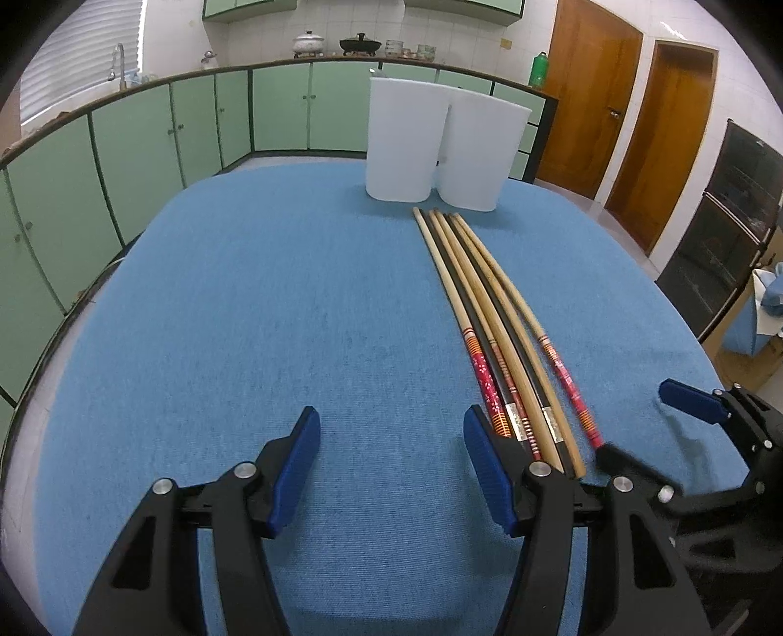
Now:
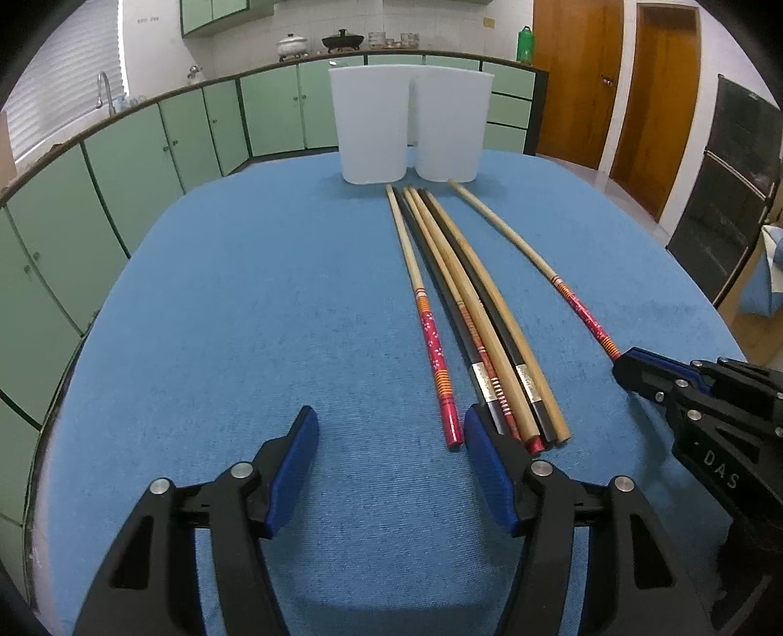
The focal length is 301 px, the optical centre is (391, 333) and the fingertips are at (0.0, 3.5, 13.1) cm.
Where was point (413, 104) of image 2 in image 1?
[447, 128]
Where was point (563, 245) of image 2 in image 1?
[575, 287]
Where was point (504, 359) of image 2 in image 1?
[534, 401]
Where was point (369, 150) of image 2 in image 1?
[398, 168]
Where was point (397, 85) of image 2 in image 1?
[436, 107]
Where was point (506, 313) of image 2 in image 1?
[533, 355]
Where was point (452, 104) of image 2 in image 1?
[486, 133]
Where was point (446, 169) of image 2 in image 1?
[470, 196]
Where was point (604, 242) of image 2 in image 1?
[610, 285]
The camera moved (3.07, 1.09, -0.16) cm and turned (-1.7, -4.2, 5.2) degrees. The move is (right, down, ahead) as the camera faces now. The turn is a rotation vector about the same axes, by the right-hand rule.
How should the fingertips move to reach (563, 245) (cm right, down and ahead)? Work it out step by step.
In image 1: (575, 287)
Lens distortion: too large to triangulate
Estimated depth ≈ 21.2 cm
Right of the camera ≈ 14.3 cm
Down from the camera ≈ -7.3 cm
Offset = (right, down, depth) - fingertips = (14.3, -7.3, 21.2) - (0.0, 3.5, 13.1) = (14.3, -10.8, 8.1) cm
Between the fingers? no
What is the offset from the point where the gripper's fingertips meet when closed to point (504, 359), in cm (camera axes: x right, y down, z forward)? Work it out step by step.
In image 1: (534, 401)
Lens distortion: too large to triangulate
Estimated depth ≈ 13.3 cm
Right of the camera ≈ 5.3 cm
Down from the camera ≈ 1.2 cm
Offset = (right, down, depth) - fingertips = (5.3, 1.2, 13.3) - (0.0, 3.5, 13.1) = (5.3, -2.3, 0.2) cm
Between the fingers? no
